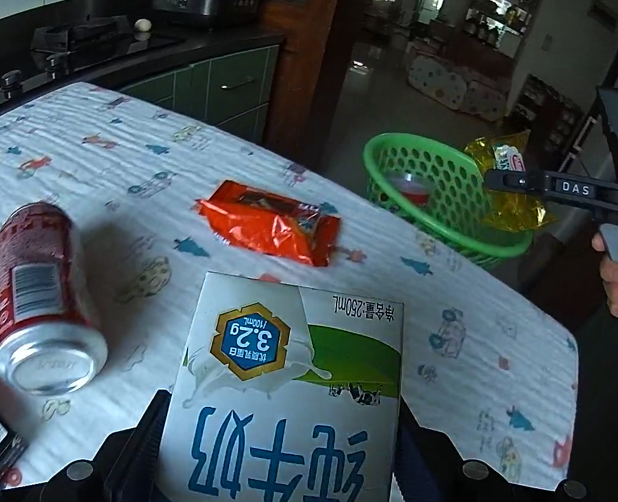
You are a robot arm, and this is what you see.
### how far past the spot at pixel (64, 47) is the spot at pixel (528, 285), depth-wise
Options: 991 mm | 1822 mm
991 mm

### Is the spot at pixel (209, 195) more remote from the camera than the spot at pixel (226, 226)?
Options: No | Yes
Yes

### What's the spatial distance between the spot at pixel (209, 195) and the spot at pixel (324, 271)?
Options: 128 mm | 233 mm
128 mm

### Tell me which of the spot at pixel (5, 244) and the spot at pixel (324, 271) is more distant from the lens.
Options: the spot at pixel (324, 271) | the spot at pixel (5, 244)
the spot at pixel (324, 271)

